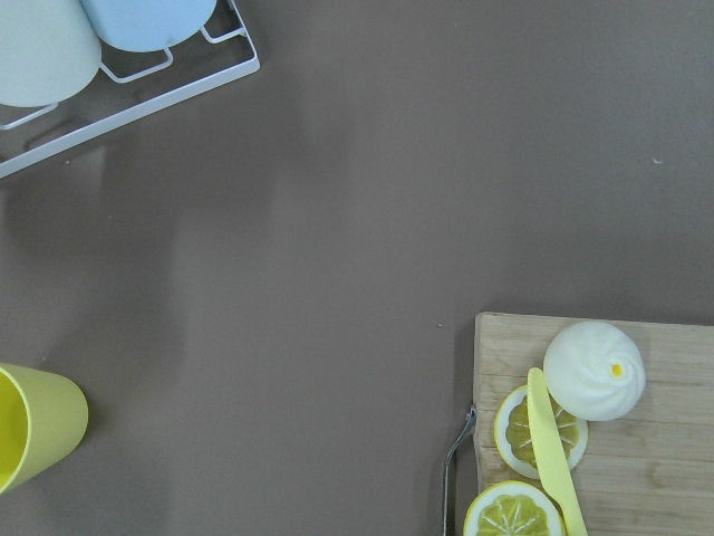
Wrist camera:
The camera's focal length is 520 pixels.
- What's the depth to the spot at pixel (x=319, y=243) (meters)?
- Maybe 0.363 meters.
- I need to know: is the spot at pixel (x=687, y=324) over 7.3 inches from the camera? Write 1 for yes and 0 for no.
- 1
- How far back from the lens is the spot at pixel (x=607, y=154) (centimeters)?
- The depth is 37.9 centimeters.
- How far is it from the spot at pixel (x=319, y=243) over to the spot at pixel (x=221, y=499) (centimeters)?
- 17.9 centimeters or so.
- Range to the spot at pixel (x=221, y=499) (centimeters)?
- Approximately 33.2 centimeters.
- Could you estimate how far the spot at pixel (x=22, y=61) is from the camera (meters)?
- The depth is 0.264 meters.
